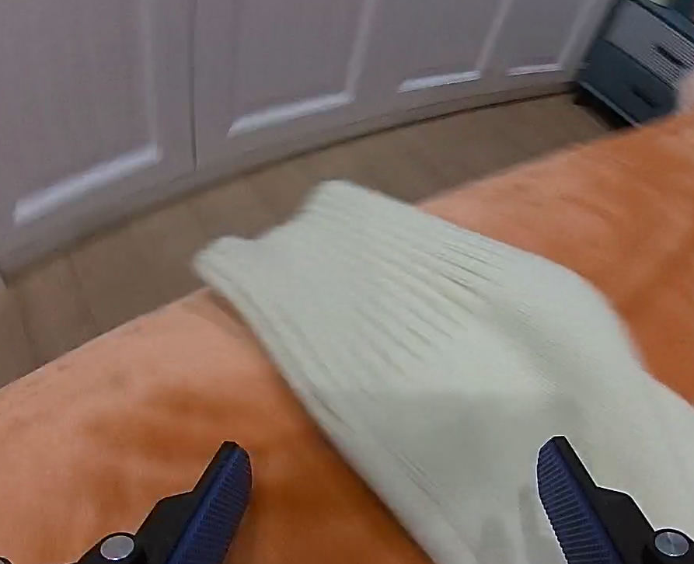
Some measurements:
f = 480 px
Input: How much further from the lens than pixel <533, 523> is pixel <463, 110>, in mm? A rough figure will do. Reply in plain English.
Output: Something like 1105mm.
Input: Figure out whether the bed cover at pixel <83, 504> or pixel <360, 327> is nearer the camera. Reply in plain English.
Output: I'd say the bed cover at pixel <83, 504>.
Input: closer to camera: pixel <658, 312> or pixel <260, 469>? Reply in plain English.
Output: Pixel <260, 469> is the nearer one.
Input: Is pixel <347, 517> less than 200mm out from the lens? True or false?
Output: True.
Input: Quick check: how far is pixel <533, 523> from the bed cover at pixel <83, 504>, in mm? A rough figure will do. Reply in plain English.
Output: Around 134mm.
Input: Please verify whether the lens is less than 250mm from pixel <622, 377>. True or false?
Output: True.
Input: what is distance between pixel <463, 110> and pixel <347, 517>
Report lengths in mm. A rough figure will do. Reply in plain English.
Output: 1266mm or so.
